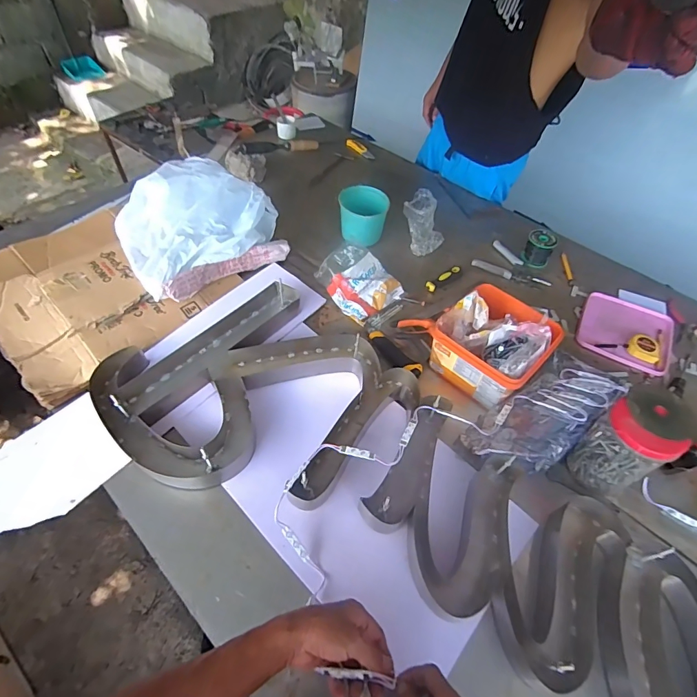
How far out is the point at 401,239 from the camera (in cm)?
111.3

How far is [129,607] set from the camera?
1.24 metres

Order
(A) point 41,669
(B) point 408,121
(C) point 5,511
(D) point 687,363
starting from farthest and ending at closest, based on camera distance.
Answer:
(B) point 408,121
(A) point 41,669
(D) point 687,363
(C) point 5,511

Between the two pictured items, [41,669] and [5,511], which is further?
[41,669]

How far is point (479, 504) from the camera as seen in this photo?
673mm

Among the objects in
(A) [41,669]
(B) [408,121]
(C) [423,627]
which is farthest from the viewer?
(B) [408,121]

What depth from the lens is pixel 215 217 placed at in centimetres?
93.4

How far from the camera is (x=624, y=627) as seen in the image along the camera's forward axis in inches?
23.62

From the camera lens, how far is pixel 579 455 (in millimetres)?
704

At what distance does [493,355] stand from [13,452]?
0.87 metres

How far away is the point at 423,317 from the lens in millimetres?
943

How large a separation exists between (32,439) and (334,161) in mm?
1123

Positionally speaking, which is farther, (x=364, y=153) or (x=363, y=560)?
(x=364, y=153)

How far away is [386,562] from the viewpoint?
622 mm

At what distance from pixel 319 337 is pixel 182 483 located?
1.207 ft

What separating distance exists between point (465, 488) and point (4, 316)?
962mm

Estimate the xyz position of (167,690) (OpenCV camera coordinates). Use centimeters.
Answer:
(-16.5, 31.2, 37.5)

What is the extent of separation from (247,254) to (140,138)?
1174 millimetres

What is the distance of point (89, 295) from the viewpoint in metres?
0.88

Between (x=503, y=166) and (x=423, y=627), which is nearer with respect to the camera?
(x=423, y=627)

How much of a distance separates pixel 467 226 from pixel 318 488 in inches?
33.08

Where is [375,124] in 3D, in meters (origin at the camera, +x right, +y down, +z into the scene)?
(0.164, -1.351, 2.475)

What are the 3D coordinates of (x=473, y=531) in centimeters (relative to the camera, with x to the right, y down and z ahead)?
(19.8, 28.9, 65.0)
